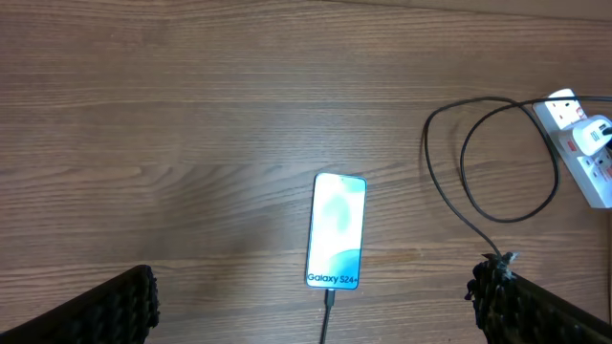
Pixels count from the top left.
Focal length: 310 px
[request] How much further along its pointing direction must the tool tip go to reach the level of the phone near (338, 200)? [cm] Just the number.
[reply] 31.1
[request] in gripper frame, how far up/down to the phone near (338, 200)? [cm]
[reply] down: 15.9
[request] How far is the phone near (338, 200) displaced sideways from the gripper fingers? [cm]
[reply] right: 4.6
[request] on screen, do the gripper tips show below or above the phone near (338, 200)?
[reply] below
